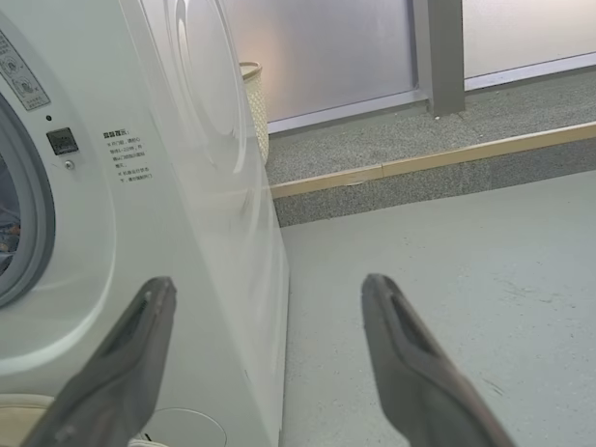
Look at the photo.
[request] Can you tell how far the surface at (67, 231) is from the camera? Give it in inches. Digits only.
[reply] 18.7
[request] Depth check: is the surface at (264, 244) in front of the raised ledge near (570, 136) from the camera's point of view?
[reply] yep
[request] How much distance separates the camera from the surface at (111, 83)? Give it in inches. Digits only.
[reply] 15.0
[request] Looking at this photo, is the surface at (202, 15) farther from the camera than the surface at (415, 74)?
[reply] nope
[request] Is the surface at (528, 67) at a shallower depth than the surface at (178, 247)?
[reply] nope
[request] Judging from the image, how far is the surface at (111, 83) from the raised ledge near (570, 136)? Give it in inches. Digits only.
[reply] 42.7
